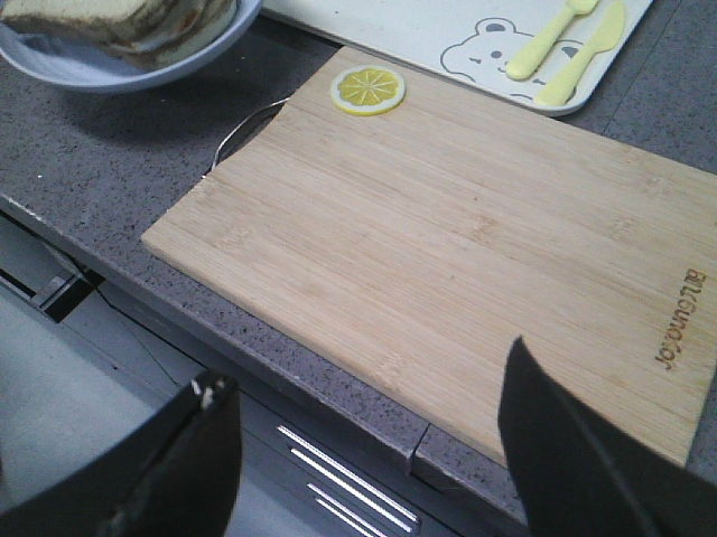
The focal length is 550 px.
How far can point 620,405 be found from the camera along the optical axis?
0.280m

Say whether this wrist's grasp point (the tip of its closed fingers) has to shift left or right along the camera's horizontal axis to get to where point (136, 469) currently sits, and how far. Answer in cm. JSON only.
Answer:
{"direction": "left", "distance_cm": 3.3}

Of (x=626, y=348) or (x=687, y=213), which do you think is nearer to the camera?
(x=626, y=348)

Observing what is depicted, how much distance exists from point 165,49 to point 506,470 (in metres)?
0.363

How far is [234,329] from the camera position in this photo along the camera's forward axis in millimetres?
334

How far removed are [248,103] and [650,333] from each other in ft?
1.098

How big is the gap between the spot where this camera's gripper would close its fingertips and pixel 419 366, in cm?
18.8

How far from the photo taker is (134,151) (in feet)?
1.393

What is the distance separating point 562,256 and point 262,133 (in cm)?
22.6

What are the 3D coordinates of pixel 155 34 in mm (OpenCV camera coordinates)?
(-145, -161, 403)

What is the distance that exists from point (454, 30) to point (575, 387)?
1.120ft

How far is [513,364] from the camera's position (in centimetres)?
11.1

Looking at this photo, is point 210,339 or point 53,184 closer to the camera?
point 210,339

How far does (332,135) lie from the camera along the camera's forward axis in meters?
0.405

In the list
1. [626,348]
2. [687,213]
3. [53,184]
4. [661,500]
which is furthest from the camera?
[53,184]

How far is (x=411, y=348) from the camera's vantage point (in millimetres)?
306

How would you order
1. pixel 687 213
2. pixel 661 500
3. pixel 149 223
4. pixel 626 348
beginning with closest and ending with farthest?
pixel 661 500
pixel 626 348
pixel 687 213
pixel 149 223

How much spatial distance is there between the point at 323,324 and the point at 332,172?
119mm

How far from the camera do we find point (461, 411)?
284mm

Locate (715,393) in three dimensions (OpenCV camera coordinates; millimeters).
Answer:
(193, 74, 298)

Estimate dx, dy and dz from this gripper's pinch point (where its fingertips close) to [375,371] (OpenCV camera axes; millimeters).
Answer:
(8, 31, 183)

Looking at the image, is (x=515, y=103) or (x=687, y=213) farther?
(x=515, y=103)

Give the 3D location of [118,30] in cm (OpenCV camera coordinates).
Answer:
(-16.7, -15.8, 39.2)

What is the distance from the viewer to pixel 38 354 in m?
1.236

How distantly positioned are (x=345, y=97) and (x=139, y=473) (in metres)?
0.381

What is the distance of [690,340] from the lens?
11.74 inches

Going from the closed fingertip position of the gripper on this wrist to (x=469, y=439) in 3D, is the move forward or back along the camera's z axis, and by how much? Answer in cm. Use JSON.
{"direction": "forward", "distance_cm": 16.4}
